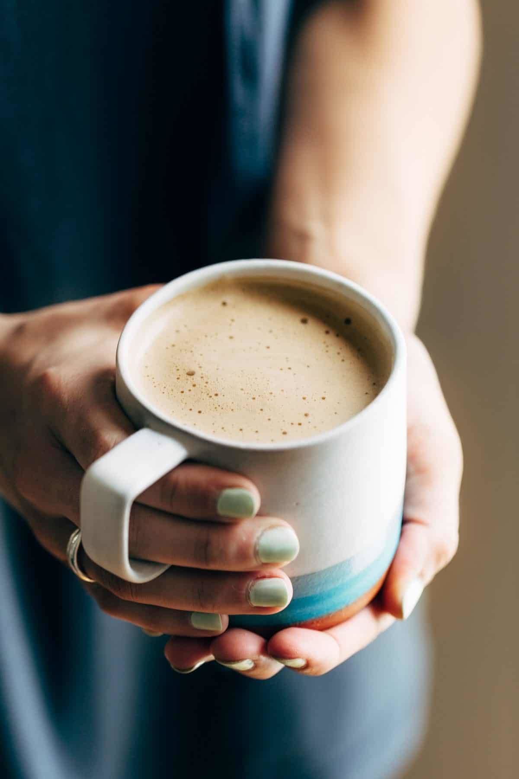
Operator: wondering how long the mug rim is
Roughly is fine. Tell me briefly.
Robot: 86 millimetres.
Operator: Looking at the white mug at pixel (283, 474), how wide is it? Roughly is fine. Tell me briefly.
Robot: 76 millimetres or so.
